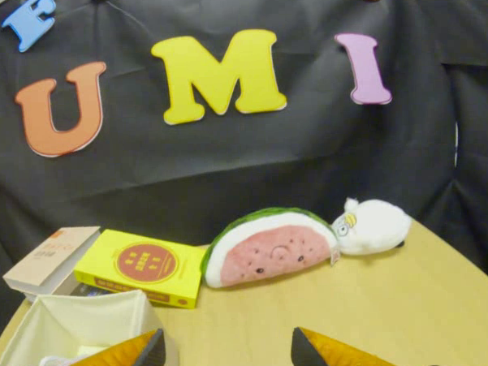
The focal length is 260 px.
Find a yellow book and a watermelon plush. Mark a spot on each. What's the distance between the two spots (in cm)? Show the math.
Yellow book: at (131, 262), depth: about 51.3 cm
Watermelon plush: at (278, 240), depth: about 50.6 cm
Gap in the image plane: about 30.8 cm
Depth gap = 51.3 - 50.6 = 0.7 cm
Straight-line distance = sqrt(gap in the image plane^2 + depth gap^2) = sqrt(30.8^2 + 0.7^2) = 30.8 cm
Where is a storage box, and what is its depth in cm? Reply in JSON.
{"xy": [73, 325], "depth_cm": 32.7}
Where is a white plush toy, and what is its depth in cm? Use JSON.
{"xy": [373, 226], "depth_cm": 52.2}
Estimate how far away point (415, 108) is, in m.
0.694
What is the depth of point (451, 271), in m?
0.427
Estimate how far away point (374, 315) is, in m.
0.387
